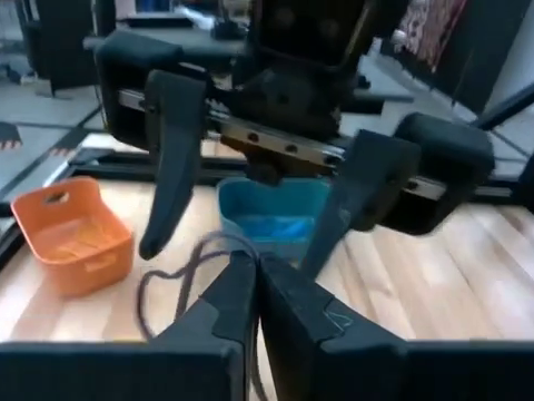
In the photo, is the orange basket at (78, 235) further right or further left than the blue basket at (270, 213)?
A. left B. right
A
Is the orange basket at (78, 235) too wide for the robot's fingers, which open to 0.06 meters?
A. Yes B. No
A
